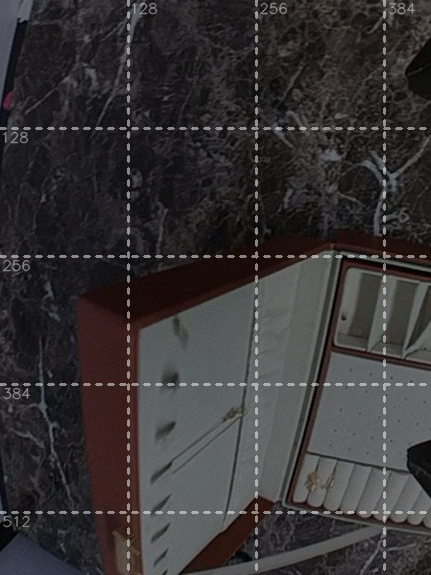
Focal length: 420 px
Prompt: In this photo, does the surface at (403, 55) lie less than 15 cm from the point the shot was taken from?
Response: No

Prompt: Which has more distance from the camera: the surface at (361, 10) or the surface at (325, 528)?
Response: The surface at (325, 528)

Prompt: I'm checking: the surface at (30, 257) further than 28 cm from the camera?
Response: Yes

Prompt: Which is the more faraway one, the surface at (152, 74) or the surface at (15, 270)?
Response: The surface at (15, 270)

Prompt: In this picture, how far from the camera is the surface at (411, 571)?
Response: 38.0 cm

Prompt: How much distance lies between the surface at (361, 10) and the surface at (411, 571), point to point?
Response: 56.4 cm

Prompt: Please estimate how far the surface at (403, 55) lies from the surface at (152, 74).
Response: 20.2 cm

